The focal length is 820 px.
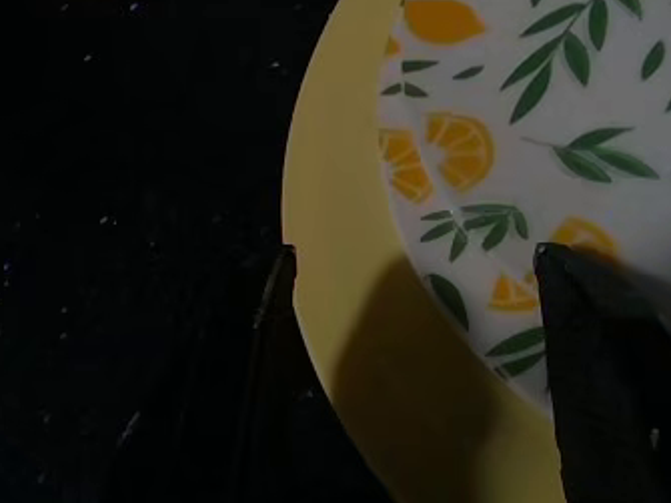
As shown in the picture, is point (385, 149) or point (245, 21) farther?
point (245, 21)

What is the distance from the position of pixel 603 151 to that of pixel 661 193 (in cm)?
1.1

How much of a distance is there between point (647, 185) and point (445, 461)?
0.046m

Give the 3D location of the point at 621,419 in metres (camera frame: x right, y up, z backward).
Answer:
(0.027, -0.016, -0.077)

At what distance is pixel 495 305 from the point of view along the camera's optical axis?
4.66 inches

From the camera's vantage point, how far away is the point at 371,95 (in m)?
0.151

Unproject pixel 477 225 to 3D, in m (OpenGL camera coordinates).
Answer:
(0.022, 0.004, -0.124)

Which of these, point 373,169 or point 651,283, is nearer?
point 651,283

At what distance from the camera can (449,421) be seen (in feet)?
0.379

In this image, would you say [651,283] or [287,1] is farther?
[287,1]

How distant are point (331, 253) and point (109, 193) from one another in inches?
4.83

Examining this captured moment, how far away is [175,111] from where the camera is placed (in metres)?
0.246

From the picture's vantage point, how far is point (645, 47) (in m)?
0.112

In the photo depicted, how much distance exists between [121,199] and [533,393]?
156 mm

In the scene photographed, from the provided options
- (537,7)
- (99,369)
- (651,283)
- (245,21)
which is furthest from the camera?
(245,21)

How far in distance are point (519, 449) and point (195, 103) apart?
0.540ft

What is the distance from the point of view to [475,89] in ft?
0.433

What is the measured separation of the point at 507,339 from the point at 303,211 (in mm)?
49

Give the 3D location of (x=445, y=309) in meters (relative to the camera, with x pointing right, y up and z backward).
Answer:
(0.017, -0.009, -0.125)

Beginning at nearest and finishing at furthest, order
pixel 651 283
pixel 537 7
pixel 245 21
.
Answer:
1. pixel 651 283
2. pixel 537 7
3. pixel 245 21

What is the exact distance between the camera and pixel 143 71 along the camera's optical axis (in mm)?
272

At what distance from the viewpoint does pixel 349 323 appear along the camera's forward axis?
0.132 metres

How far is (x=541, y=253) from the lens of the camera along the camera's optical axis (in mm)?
101
